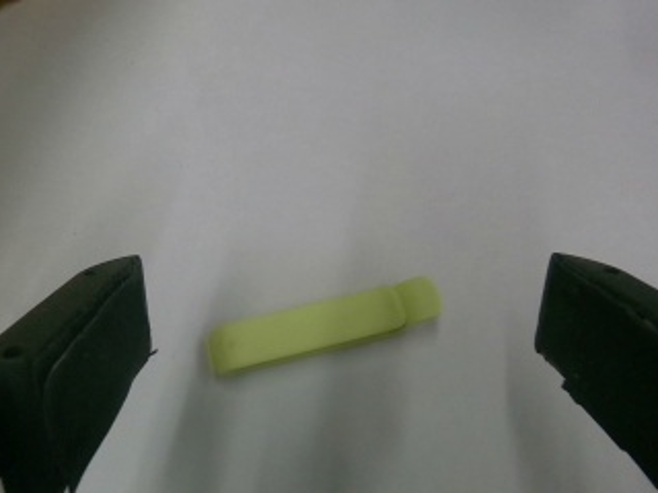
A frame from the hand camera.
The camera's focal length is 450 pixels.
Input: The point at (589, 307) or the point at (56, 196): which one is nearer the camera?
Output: The point at (589, 307).
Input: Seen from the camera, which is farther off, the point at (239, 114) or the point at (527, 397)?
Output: The point at (239, 114).
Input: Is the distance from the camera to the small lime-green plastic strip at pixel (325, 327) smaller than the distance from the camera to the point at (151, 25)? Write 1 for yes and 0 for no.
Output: 1
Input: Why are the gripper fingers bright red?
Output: They aren't red; the gripper fingers are black.
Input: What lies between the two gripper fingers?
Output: It's a lime-green strip that looks like plastic.
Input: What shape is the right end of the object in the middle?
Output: Rounded
